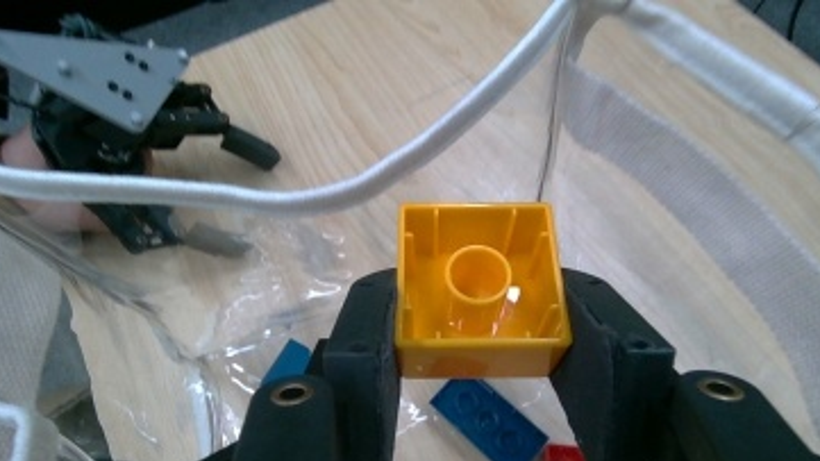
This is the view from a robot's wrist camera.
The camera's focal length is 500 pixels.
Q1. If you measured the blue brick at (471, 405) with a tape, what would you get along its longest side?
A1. Physically, the blue brick at (471, 405) is about 6.1 cm in length.

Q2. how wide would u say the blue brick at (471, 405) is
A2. Side to side, the width of the blue brick at (471, 405) is about 3.1 cm.

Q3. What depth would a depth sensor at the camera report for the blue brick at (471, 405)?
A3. In this image, the depth of the blue brick at (471, 405) is roughly 28.3 cm.

